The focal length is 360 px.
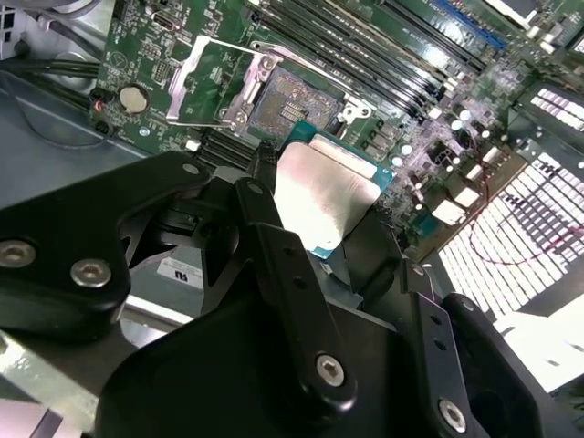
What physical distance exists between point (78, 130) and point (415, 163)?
0.900 ft

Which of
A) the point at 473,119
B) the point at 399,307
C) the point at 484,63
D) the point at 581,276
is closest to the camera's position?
the point at 399,307

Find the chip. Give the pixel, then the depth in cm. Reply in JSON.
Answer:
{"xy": [324, 192], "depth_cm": 14.6}

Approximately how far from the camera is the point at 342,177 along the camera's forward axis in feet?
0.465

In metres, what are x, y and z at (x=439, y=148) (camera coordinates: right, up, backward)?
(0.122, 0.057, -0.296)

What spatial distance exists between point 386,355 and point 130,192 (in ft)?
0.226

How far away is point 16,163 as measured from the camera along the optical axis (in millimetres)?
230

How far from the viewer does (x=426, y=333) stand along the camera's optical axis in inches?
3.30

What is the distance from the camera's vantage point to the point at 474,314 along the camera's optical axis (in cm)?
10.7

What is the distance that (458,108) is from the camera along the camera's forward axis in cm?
27.7

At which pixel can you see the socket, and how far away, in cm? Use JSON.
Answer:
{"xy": [294, 101], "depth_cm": 27.3}

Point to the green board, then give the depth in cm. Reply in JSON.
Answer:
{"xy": [147, 50], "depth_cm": 26.0}

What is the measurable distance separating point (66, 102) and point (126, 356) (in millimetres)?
308

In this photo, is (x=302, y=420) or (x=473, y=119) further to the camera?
(x=473, y=119)

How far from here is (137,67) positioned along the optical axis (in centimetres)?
26.6

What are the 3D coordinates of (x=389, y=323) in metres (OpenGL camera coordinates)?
(0.026, -0.028, -0.095)

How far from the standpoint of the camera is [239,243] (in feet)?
0.306

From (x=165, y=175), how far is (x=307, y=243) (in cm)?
8.0

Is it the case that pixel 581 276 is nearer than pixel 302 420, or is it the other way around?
pixel 302 420

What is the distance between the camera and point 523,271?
0.761ft
